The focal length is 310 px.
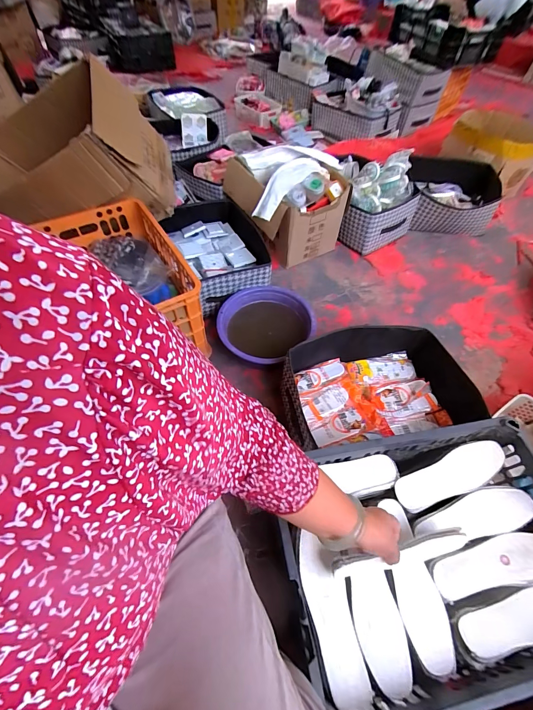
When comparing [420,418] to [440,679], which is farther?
[420,418]

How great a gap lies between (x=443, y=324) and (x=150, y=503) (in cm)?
117.3

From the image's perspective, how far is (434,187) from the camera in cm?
148.7

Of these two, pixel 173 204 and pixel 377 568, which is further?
pixel 173 204

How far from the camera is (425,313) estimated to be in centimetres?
113.7

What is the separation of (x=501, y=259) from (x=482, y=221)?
0.630 ft

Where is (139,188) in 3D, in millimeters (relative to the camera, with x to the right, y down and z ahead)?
(-395, -517, 973)

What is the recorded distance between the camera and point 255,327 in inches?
40.33

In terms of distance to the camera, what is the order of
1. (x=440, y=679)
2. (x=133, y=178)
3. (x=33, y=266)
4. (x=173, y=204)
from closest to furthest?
(x=33, y=266)
(x=440, y=679)
(x=133, y=178)
(x=173, y=204)

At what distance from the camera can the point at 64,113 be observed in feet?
3.46

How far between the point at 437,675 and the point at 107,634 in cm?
50.3

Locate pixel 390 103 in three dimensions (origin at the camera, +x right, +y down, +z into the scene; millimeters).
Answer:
(642, -1309, 1629)

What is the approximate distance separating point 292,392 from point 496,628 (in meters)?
0.53

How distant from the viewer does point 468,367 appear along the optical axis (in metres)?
1.02

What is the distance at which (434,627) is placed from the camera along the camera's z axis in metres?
0.47

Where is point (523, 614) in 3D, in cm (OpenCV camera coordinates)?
(39.9, 40.5, 48.8)

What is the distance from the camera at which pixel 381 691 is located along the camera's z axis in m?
0.42

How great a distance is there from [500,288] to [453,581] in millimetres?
1156

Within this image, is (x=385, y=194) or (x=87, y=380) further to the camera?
(x=385, y=194)

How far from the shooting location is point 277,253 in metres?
1.23

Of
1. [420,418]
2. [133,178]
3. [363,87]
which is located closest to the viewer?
[420,418]

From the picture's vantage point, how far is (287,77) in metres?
2.02

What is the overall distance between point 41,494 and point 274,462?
23.9 centimetres
